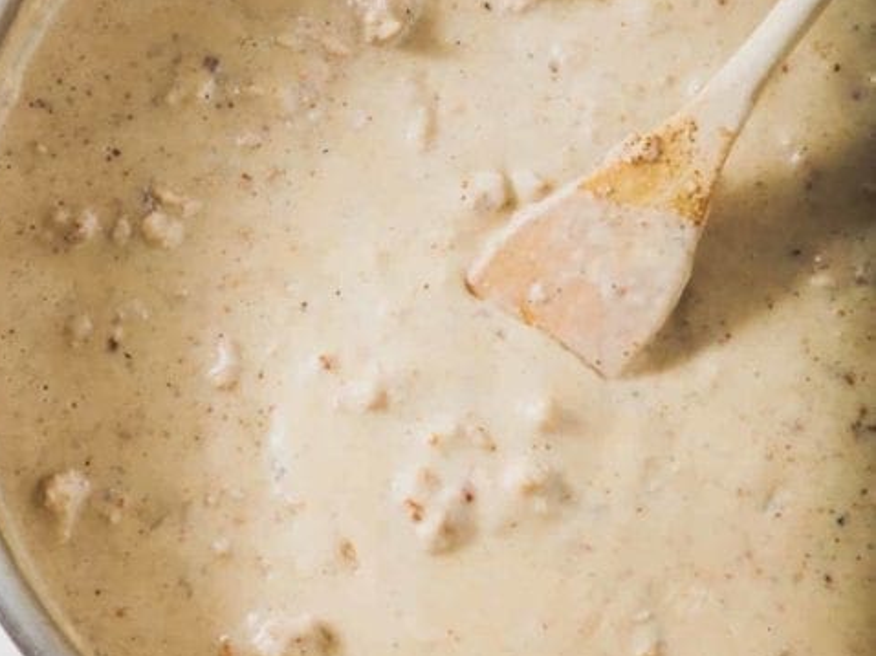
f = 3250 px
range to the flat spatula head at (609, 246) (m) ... 0.730
